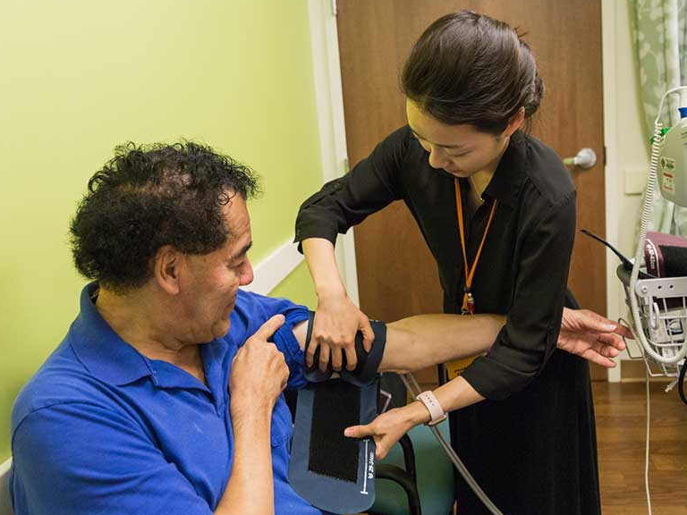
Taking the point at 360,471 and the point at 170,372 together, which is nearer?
the point at 170,372

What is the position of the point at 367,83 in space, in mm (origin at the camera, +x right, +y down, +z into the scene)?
(110, -808, 3007)

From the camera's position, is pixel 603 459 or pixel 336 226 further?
pixel 603 459

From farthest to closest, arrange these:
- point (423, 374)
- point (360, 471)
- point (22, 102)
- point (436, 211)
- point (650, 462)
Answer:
point (423, 374) > point (650, 462) > point (436, 211) > point (360, 471) > point (22, 102)

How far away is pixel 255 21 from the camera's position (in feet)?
7.02

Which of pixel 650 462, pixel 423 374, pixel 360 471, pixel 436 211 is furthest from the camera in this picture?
pixel 423 374

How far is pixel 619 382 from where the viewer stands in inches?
124

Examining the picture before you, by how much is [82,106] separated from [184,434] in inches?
23.8

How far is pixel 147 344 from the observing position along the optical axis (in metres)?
1.02

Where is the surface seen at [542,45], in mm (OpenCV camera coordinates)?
(872, -931, 2843)

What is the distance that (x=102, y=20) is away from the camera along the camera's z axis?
122 centimetres

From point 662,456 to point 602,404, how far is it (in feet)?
1.56

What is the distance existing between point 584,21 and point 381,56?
888 mm

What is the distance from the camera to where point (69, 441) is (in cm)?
81

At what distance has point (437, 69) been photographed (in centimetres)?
102

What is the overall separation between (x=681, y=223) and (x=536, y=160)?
1873mm

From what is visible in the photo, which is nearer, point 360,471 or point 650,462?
point 360,471

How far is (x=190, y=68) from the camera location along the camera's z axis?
1.61 meters

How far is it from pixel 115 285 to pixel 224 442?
0.30 m

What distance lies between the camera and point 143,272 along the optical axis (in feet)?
3.04

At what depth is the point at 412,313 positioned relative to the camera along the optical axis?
3.22 metres

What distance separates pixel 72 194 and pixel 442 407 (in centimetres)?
76

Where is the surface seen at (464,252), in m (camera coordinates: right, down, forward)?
(0.26, -0.01, 1.37)
